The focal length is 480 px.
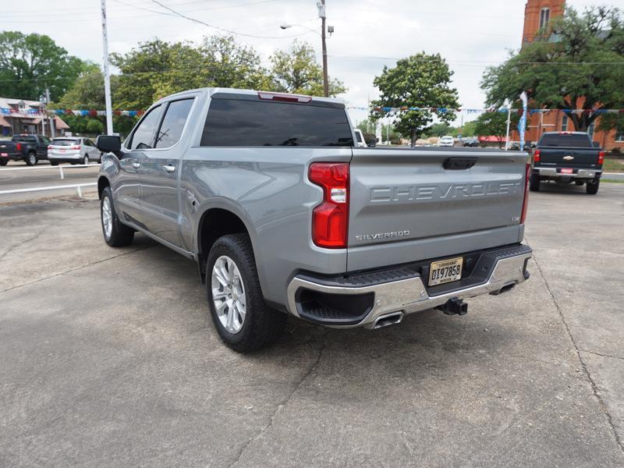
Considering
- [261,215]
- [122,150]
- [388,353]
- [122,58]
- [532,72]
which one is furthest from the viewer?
[122,58]

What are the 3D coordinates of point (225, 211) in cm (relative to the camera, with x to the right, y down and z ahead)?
(-63, -16, 351)

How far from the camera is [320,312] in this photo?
2.74 m

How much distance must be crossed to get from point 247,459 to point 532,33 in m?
77.4

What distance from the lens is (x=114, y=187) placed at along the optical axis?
5988 mm

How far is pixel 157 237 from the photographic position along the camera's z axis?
4902 mm

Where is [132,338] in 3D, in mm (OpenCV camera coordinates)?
(-1374, 796, 3676)

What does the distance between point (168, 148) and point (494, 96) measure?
41324 millimetres

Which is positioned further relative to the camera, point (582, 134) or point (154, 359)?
point (582, 134)

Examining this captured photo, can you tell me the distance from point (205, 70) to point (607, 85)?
1189 inches

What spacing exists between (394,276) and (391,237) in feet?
0.75

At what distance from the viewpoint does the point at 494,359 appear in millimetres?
3402

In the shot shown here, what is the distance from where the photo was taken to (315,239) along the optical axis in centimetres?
260

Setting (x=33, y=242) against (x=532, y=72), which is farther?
(x=532, y=72)

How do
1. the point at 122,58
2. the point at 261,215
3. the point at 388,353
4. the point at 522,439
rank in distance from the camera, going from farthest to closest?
the point at 122,58 → the point at 388,353 → the point at 261,215 → the point at 522,439

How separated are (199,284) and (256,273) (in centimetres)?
213

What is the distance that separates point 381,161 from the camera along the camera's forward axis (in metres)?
2.65

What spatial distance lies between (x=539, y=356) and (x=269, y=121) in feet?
9.65

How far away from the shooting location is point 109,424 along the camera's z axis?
2574 mm

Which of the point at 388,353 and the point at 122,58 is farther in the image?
the point at 122,58

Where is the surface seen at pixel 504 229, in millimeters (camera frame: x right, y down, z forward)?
(1399, -31, 3500)

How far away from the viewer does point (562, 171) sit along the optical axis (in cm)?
1373

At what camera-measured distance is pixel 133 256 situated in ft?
20.3
